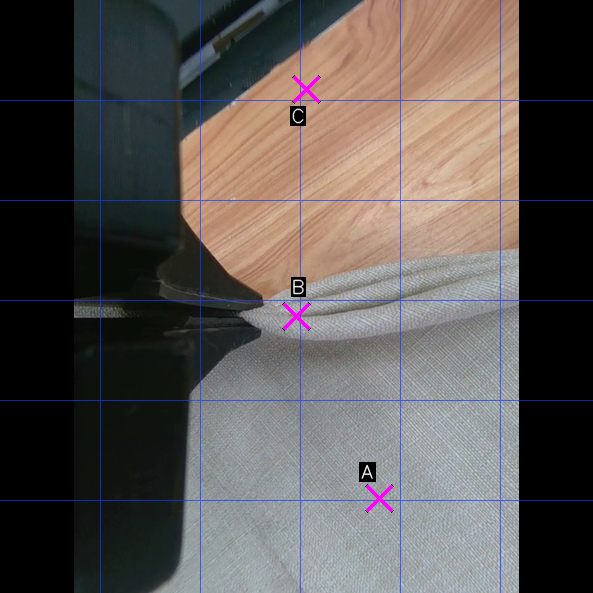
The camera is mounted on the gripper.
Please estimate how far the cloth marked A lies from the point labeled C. It comes to 6.5 inches.
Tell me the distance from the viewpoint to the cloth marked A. The depth is 5.5 inches.
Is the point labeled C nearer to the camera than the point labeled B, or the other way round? Should be the point labeled B.
